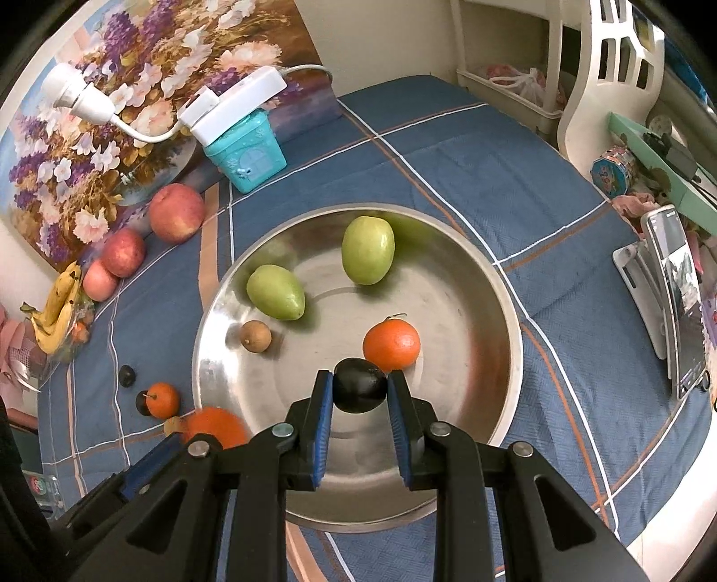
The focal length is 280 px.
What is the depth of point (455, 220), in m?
0.21
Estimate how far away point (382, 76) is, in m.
0.34
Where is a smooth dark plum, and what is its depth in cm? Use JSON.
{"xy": [360, 392], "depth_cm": 11.3}
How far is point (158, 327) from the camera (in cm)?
24.5
